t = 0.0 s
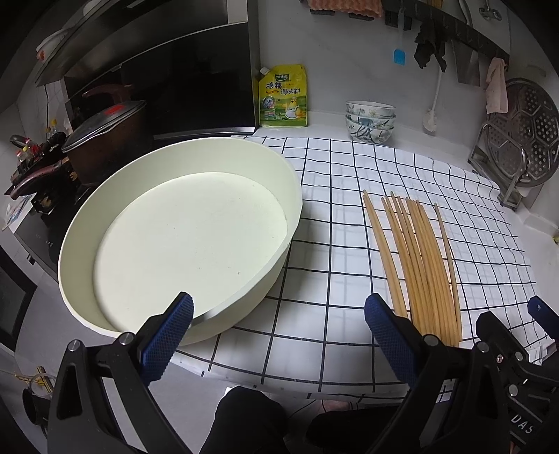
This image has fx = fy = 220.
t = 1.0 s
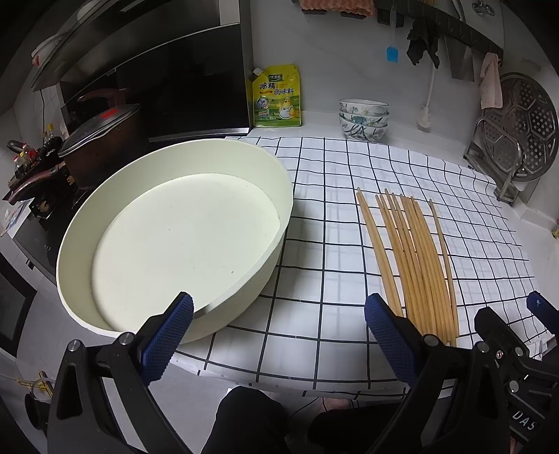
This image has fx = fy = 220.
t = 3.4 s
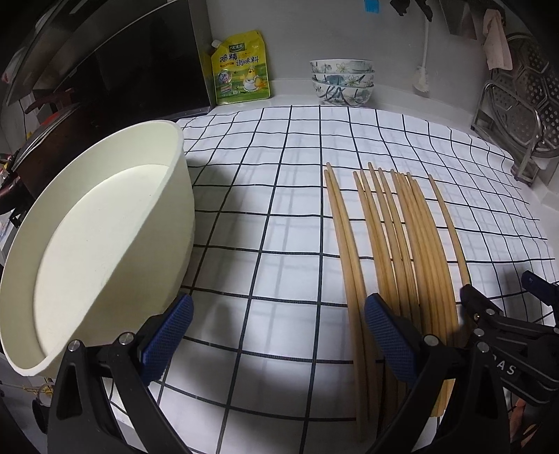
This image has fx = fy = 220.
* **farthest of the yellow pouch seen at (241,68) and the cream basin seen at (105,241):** The yellow pouch.
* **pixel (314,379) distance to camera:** 0.106m.
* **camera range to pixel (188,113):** 0.406m.
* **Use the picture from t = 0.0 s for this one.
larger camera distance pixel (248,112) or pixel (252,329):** Pixel (248,112).
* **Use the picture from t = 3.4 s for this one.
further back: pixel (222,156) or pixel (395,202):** Pixel (222,156).
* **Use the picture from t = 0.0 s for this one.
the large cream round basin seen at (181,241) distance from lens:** 0.228m.
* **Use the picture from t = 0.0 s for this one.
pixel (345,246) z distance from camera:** 0.248m.
